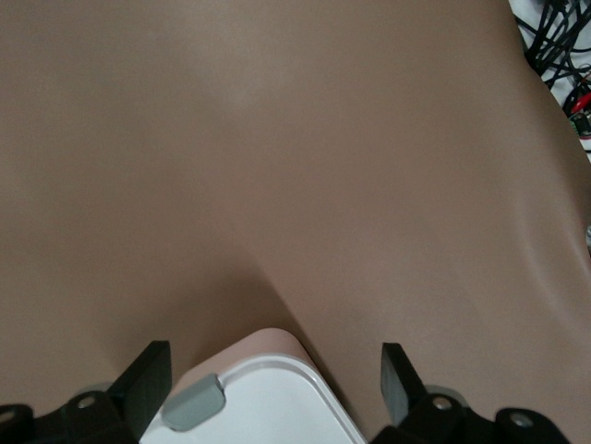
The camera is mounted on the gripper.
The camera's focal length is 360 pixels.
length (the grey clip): 67 mm.
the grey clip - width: 37 mm.
